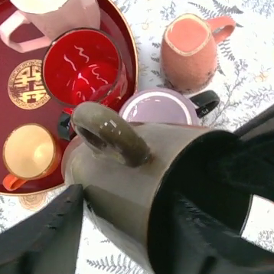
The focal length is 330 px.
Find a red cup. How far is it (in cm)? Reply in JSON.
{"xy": [82, 64], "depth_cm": 40.8}
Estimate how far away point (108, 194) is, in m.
0.131
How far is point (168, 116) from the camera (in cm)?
32.3
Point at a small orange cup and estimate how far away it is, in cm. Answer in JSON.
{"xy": [29, 151], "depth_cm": 37.4}
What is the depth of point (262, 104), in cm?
39.2
